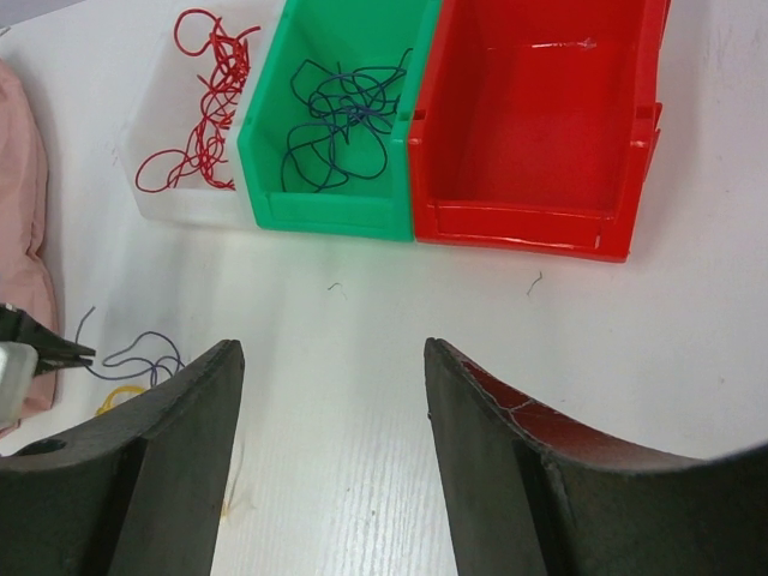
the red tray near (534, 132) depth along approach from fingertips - 22.0cm.
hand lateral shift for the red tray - Right 13.5cm.
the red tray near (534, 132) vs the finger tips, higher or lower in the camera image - Higher.
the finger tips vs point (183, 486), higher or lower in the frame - Higher.
